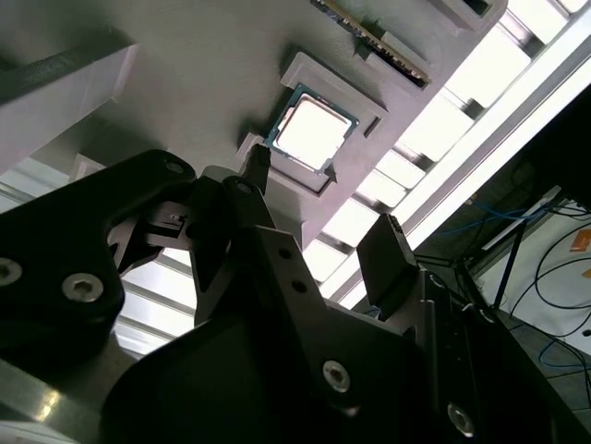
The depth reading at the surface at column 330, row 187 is 8 inches.
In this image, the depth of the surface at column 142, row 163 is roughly 4 inches.
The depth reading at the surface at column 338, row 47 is 7 inches.
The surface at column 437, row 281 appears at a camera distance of 5 inches.
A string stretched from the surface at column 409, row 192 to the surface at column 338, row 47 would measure 4 inches.
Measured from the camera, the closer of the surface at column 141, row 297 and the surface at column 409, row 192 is the surface at column 409, row 192.
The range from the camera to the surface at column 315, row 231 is 10 inches.
